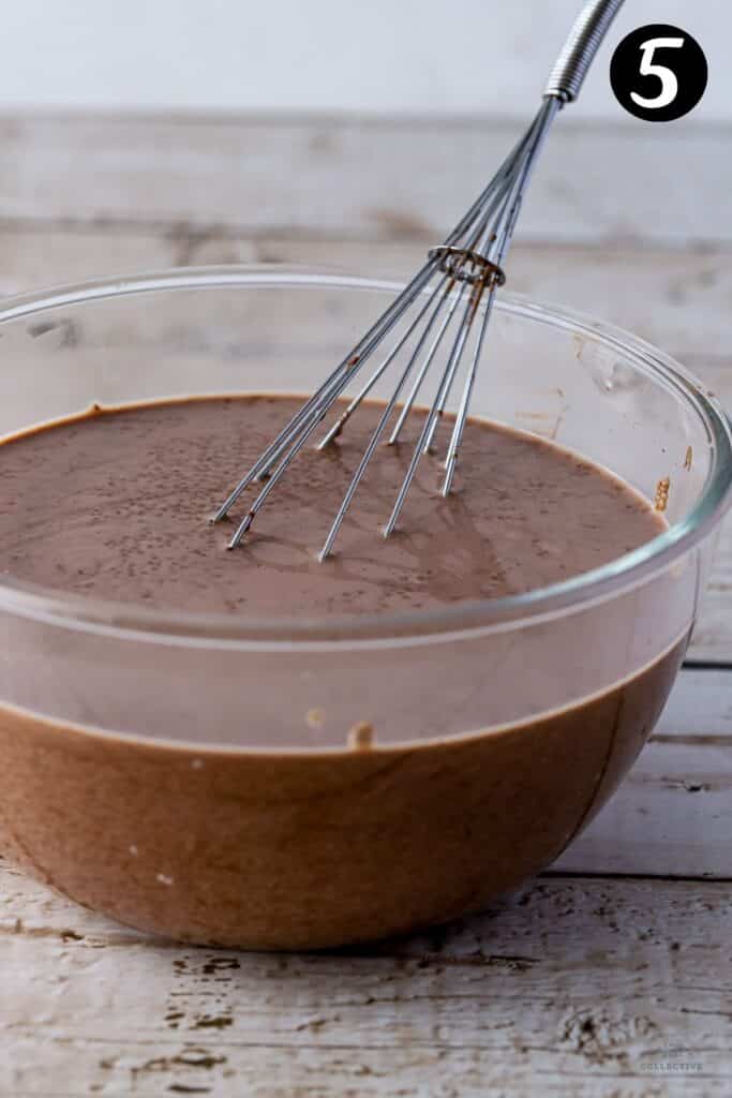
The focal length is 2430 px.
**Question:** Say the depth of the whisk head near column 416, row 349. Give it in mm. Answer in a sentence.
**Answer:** The whisk head near column 416, row 349 lies at roughly 645 mm from the camera.

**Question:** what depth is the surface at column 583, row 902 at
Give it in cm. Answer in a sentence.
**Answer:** From the lens, the surface at column 583, row 902 is about 61.8 cm away.

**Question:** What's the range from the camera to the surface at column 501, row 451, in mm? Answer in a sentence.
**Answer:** The surface at column 501, row 451 sits 682 mm from the camera.

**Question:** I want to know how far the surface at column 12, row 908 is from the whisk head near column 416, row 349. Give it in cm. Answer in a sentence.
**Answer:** From the surface at column 12, row 908 to the whisk head near column 416, row 349 it is 18.0 cm.

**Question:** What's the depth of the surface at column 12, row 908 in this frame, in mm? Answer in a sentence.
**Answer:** From the viewpoint of this photo, the surface at column 12, row 908 is 617 mm away.

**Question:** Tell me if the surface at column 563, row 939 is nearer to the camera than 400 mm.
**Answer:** No.

